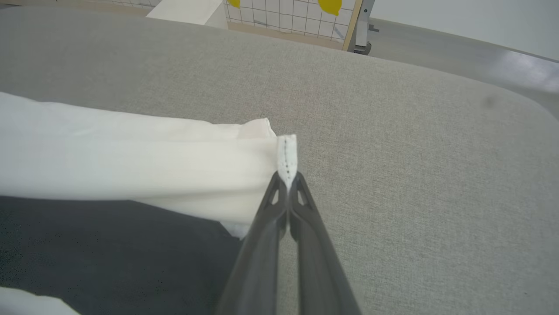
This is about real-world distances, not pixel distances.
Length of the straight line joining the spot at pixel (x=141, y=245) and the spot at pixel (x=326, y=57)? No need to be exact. approx. 29 cm
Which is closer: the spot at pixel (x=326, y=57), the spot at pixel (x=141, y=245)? the spot at pixel (x=141, y=245)
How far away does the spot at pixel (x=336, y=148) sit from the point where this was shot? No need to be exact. approx. 22 cm
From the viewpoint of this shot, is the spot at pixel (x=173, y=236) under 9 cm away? no
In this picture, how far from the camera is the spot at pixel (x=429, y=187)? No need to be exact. approx. 20 cm
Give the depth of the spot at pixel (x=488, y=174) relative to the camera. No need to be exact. approx. 22 cm
